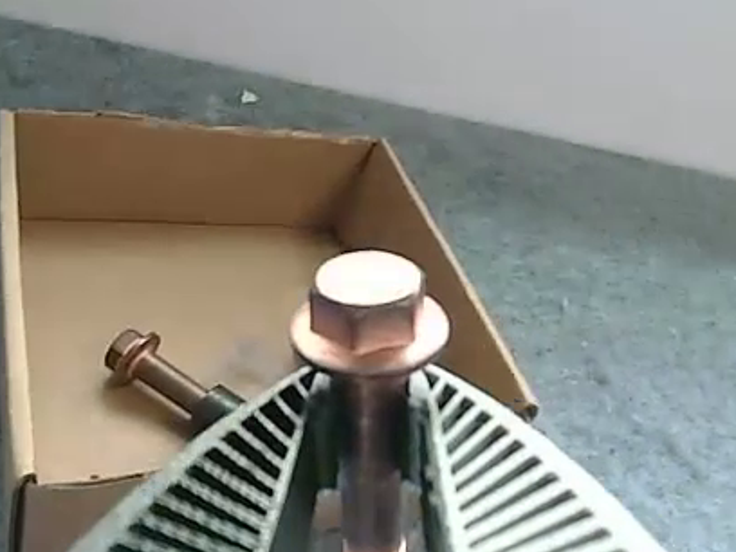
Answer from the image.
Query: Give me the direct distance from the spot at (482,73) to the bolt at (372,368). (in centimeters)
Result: 41.1 centimetres
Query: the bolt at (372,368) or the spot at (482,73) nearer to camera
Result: the bolt at (372,368)
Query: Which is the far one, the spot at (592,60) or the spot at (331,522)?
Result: the spot at (592,60)
